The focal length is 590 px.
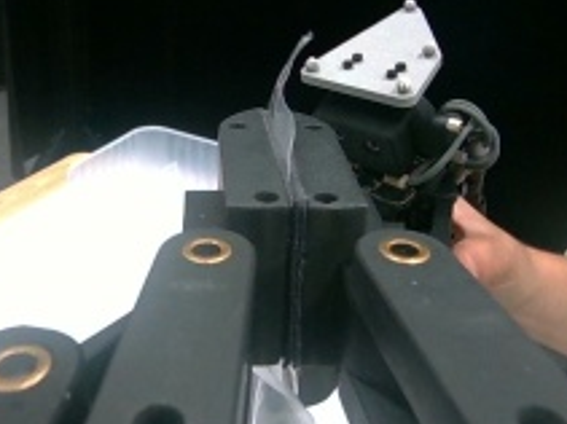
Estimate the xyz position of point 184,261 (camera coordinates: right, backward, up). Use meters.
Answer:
(-0.013, -0.075, -0.006)

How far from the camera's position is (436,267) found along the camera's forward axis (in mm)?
76

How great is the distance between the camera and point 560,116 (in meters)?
1.010

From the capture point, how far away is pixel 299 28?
1156 mm

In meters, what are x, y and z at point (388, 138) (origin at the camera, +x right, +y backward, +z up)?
(0.045, -0.256, 0.032)

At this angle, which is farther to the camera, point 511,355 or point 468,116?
point 468,116

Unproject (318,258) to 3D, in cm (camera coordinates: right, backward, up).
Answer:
(0.5, -8.8, -0.7)

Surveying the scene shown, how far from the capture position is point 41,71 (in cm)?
145.9

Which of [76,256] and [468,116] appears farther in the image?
[76,256]

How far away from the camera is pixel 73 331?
45.2cm

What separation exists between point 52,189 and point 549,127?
814mm

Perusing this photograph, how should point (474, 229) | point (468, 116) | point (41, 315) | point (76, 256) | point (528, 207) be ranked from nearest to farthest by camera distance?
point (468, 116), point (474, 229), point (41, 315), point (76, 256), point (528, 207)

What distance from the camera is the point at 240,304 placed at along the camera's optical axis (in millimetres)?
68

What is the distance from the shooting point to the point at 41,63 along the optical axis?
1448 mm

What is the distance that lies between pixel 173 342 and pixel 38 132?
1.635 meters

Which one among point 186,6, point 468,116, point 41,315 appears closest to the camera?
point 468,116

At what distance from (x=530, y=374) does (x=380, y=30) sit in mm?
244

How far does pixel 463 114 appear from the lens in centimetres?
27.5

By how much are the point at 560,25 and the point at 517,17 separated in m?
0.065

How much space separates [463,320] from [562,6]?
102.8 cm

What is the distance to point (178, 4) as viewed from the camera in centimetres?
125.7

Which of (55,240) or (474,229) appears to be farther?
(55,240)
